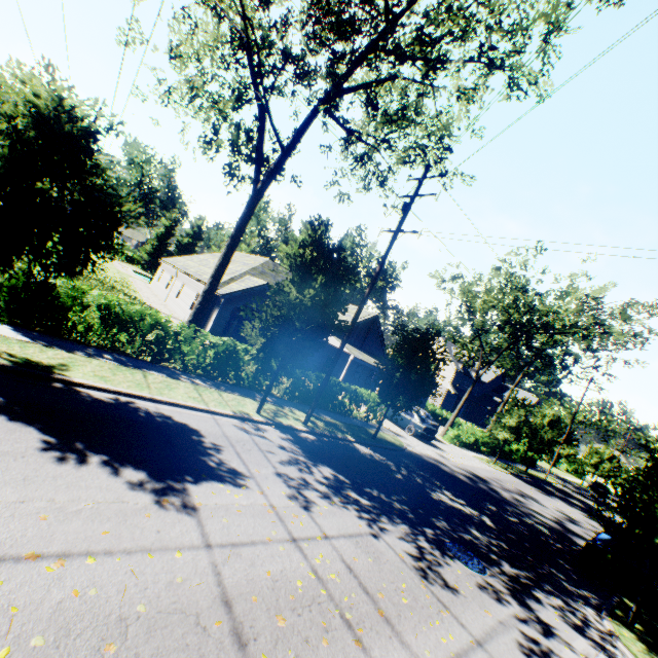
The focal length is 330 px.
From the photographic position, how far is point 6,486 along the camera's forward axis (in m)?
4.59

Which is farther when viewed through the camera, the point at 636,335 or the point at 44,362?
the point at 636,335

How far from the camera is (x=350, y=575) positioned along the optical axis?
6.11 metres

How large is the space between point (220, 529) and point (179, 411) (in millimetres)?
4716

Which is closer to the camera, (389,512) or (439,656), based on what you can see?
(439,656)

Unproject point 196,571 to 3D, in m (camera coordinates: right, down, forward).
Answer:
(-1.88, 3.45, 4.69)

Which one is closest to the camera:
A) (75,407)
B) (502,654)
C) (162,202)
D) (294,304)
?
(502,654)

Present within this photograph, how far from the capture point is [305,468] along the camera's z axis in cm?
979

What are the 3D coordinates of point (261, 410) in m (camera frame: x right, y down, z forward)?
(-2.61, 3.17, 12.77)

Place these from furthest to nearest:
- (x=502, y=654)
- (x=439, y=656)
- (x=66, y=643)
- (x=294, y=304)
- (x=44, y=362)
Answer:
1. (x=294, y=304)
2. (x=44, y=362)
3. (x=502, y=654)
4. (x=439, y=656)
5. (x=66, y=643)

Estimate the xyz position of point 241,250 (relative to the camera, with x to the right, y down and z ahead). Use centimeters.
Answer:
(-1817, -1626, 6800)

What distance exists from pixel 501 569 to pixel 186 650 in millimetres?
9139

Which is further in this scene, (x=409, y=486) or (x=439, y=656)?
(x=409, y=486)

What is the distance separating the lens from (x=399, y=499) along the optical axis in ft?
35.6

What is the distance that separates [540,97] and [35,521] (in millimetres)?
22823

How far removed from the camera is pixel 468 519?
11977 millimetres

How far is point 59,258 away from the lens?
759 centimetres

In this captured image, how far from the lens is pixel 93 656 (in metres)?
3.23

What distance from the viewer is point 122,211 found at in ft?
26.6

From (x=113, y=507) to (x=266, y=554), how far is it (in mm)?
2581

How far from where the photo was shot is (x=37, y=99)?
21.3ft

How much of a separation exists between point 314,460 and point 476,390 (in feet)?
183

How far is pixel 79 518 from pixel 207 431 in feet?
14.9
